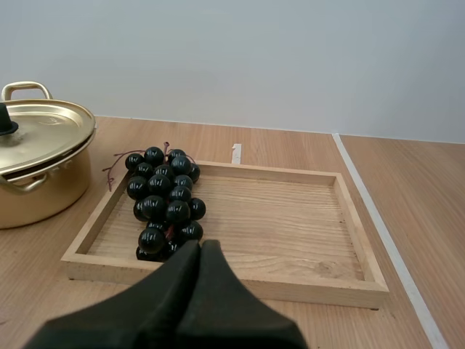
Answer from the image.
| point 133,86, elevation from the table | 5.7 cm |
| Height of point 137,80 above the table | 6.7 cm |
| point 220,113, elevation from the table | 2.1 cm |
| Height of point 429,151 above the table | 0.0 cm |
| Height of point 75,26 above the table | 14.0 cm |
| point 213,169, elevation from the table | 1.8 cm |
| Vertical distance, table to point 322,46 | 13.7 cm |
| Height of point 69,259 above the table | 2.4 cm |
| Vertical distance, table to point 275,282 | 2.3 cm |
